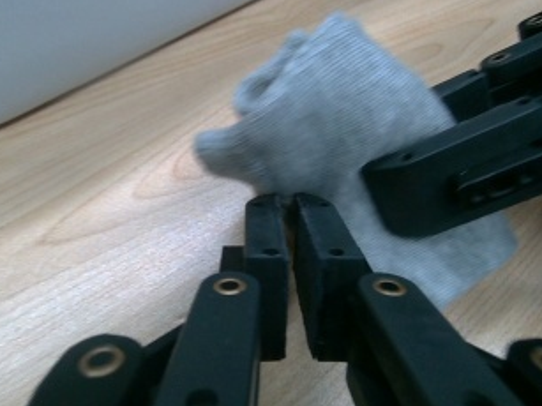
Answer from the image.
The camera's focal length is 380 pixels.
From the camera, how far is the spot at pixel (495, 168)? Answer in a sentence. It's about 0.087 metres away.
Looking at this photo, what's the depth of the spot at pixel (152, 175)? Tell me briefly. Estimated at 0.131 metres.
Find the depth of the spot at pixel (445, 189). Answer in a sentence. That's 0.091 metres.
